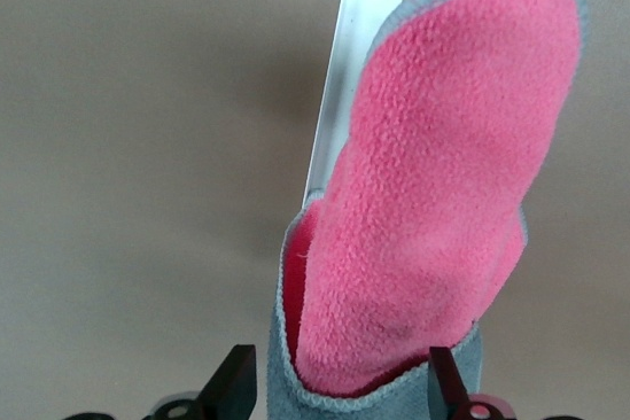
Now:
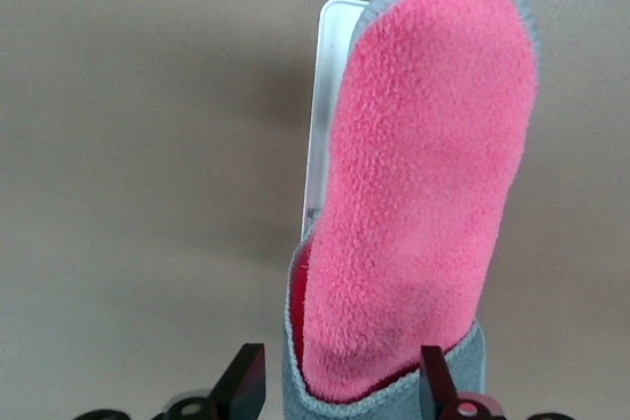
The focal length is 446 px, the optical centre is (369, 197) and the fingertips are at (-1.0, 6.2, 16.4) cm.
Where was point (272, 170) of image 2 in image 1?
[277, 152]
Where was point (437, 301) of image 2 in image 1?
[454, 298]
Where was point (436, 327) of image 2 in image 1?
[447, 324]
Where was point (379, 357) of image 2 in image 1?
[386, 349]
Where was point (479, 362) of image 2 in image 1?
[477, 362]
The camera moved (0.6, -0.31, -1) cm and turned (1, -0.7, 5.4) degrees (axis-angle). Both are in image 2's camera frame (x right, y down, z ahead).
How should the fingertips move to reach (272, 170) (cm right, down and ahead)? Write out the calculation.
Same point in image 1: (277, 152)
Lens distortion: small
Without the rotation = (277, 152) rotated by (-1, 0.7, -5.4) degrees = (279, 169)
Parallax in x = 279 − 272 = 7 px, too small to triangulate
Depth ≈ 26.9 cm
Right of the camera = (x − centre x) × depth ÷ focal length = (272 − 369) × 26.9 ÷ 446 = -5.9 cm
Down from the camera = (y − centre y) × depth ÷ focal length = (170 − 197) × 26.9 ÷ 446 = -1.6 cm
Offset = (right, down, depth) − fingertips = (-5.9, -1.6, 26.9) − (-1.0, 6.2, 16.4) = (-4.9, -7.8, 10.5) cm
Between the fingers? no
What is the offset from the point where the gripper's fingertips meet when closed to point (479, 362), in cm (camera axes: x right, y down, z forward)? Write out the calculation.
Same point in image 1: (477, 362)
Lens distortion: small, but the shift is too small to rely on once the turn is undone
Depth ≈ 19.3 cm
Right of the camera = (x − centre x) × depth ÷ focal length = (479 − 369) × 19.3 ÷ 446 = 4.8 cm
Down from the camera = (y − centre y) × depth ÷ focal length = (362 − 197) × 19.3 ÷ 446 = 7.1 cm
Offset = (right, down, depth) − fingertips = (4.8, 7.1, 19.3) − (-1.0, 6.2, 16.4) = (5.8, 0.9, 2.9) cm
Between the fingers? no
